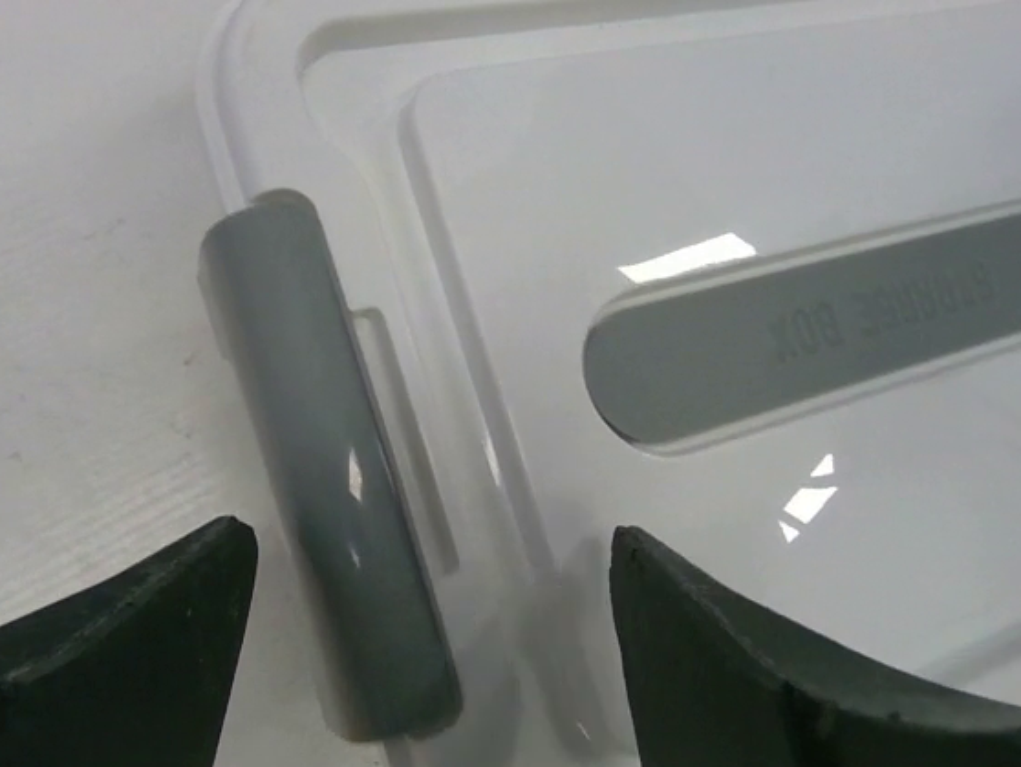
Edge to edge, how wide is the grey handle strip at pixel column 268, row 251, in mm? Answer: 22 millimeters
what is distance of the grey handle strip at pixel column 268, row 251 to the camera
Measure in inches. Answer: 6.0 inches
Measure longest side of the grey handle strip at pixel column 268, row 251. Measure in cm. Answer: 10.3 centimeters
